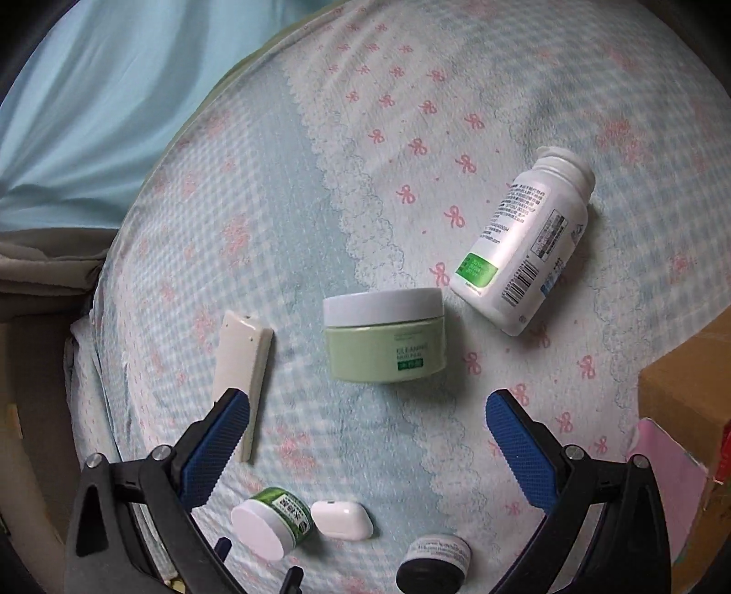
> If this photo were mirrored left-to-right, would the white pill bottle at (x=521, y=252) then appear to the right of the green cream jar? Format: JSON
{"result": "no"}
> To look directly at the white remote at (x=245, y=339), should a person sharing the camera's viewpoint turn left or right? Format: JSON
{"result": "left"}
> Moving at the same steady speed straight from the camera, which could the gripper reach last, the white pill bottle at (x=521, y=252) or the white remote? Format: JSON
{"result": "the white remote"}
> Measuring horizontal pixel position from the image's left edge, is the green cream jar farther from that edge than the white pill bottle at (x=521, y=252)? Format: JSON
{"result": "no"}
> Suppose the white remote were placed in the green cream jar's spot. Would it appear smaller in the camera image than it does now? Format: JSON
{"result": "no"}
> For someone standing behind the camera and looking the same way, is the white remote to their right or left? Format: JSON
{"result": "left"}
